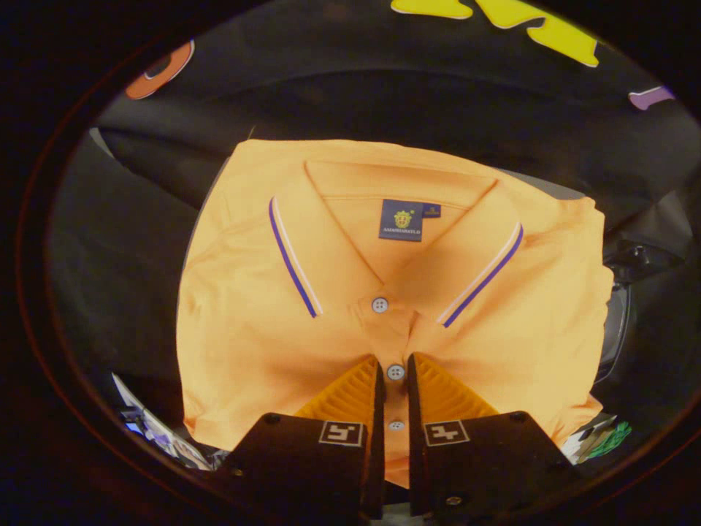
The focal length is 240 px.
Estimate depth: the folded orange polo shirt at (255,322).
Options: 8.1 cm | 13.8 cm

13.8 cm

For this image, determine the depth of the spot at pixel (423,332).
Options: 6.2 cm | 12.0 cm | 3.2 cm

12.0 cm

For this image, determine the depth of the spot at pixel (276,331).
Options: 13.5 cm | 6.5 cm

13.5 cm

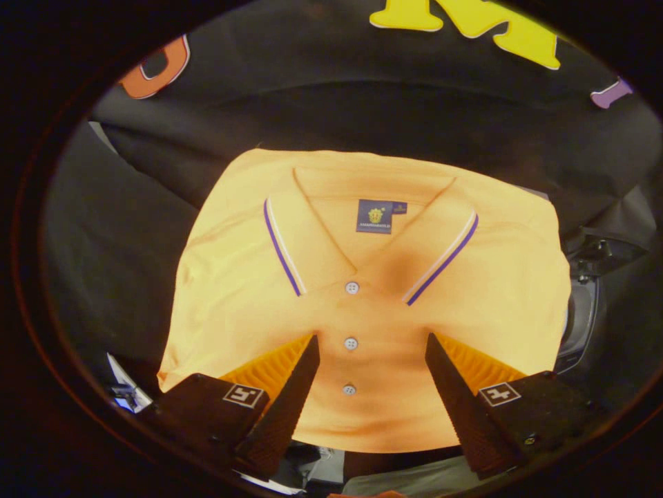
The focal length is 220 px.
Estimate depth: the folded orange polo shirt at (369,304).
Options: 30.0 cm | 59.6 cm | 7.6 cm | 15.1 cm

15.1 cm

For this image, determine the depth of the spot at pixel (198,300).
Options: 18.4 cm | 8.7 cm

18.4 cm

For this image, determine the depth of the spot at pixel (320,403).
Options: 102.4 cm | 26.4 cm | 52.0 cm | 13.4 cm

13.4 cm

